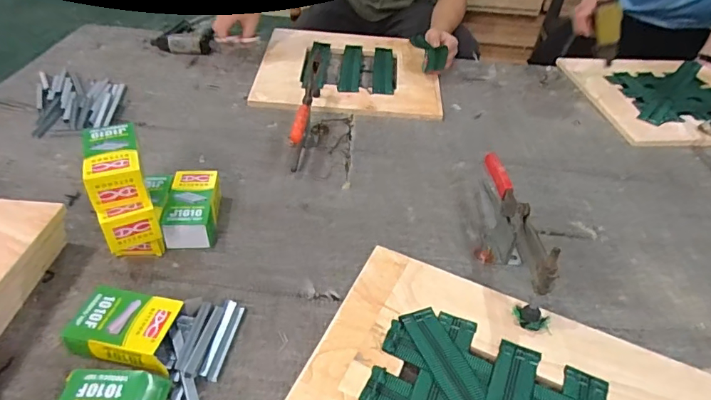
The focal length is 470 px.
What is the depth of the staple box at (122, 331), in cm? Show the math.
Opposite edges: (61, 338), (165, 362)
Physical span: about 12.4 cm
Apparent span = sqrt((165 - 61)^2 + (362 - 338)^2) = 107 px
Distance from the camera = focal length * physical span / apparent span = 470 * 12.4 / 107 = 54.5 cm
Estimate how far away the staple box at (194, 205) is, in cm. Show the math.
Opposite edges: (190, 170), (190, 249)
Physical span: about 11.7 cm
Apparent span = 249 - 170 = 79 px
Distance from the camera = focal length * physical span / apparent span = 470 * 11.7 / 79 = 69.6 cm
